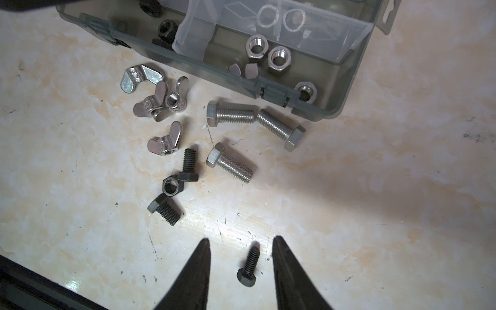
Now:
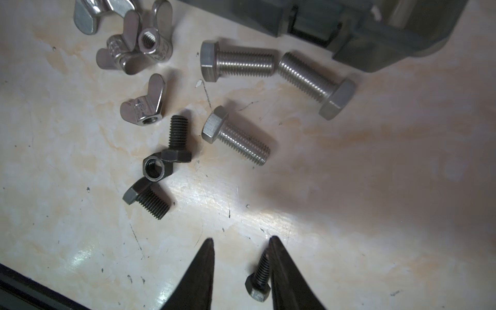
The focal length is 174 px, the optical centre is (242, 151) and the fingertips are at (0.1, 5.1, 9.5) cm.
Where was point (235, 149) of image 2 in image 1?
[229, 172]
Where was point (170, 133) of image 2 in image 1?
[183, 161]
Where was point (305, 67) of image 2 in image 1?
[273, 118]
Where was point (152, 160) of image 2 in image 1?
[169, 180]
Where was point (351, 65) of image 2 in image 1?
[302, 117]
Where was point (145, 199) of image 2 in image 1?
[163, 209]
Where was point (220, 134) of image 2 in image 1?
[219, 161]
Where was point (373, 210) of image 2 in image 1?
[327, 214]
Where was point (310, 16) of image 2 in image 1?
[270, 95]
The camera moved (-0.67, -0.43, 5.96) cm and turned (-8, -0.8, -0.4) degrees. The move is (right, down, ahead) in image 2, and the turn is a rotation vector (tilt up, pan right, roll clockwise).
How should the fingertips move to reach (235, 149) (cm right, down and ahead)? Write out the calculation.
In image 1: (229, 172)
Lens distortion: small
With the camera's turn undone = (229, 172) rotated by (8, 0.8, 0.4) degrees = (231, 148)
Disparity in x = 231 - 235 = -4 px, too small to triangulate
Depth ~ 13.1 cm
Right of the camera = (x - centre x) * depth / focal length = (235 - 242) * 13.1 / 174 = -0.5 cm
Down from the camera = (y - centre y) * depth / focal length = (149 - 151) * 13.1 / 174 = -0.2 cm
From the fingertips = (right, down, depth) - fingertips = (-0.5, -0.2, 13.1) - (0.1, 5.1, 9.5) = (-0.6, -5.3, 3.6) cm
Between the fingers? no
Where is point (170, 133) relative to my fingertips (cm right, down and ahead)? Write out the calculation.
In image 1: (183, 161)
Lens distortion: small
With the camera's turn undone = (183, 161) rotated by (8, 0.8, 0.4) degrees = (186, 136)
Disparity in x = 186 - 170 = 16 px
Pixels from centre = 186 - 242 = -56 px
Depth = (focal length * move right - pixels from centre * move ahead) / disparity = (174 * (-0.67) - (-56) * 5.96) / 16 = (-116.58 - (-333.76)) / 16 = 217.18 / 16 = 13.6 cm
Right of the camera = (x - centre x) * depth / focal length = (170 - 242) * 13.6 / 174 = -5.6 cm
Down from the camera = (y - centre y) * depth / focal length = (133 - 151) * 13.6 / 174 = -1.4 cm
From the fingertips = (right, down, depth) - fingertips = (-5.6, -1.4, 13.6) - (0.1, 5.1, 9.5) = (-5.7, -6.5, 4.1) cm
Between the fingers? no
